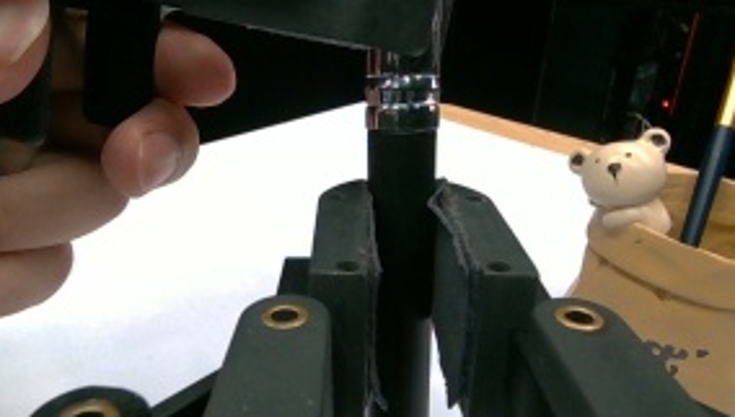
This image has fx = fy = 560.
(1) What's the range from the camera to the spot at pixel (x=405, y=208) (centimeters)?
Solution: From the viewpoint of this photo, the spot at pixel (x=405, y=208) is 8.5 centimeters away.
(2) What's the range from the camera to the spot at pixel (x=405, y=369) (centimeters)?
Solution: From the viewpoint of this photo, the spot at pixel (x=405, y=369) is 8.8 centimeters away.
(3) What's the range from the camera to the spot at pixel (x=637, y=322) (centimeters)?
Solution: From the viewpoint of this photo, the spot at pixel (x=637, y=322) is 20.6 centimeters away.
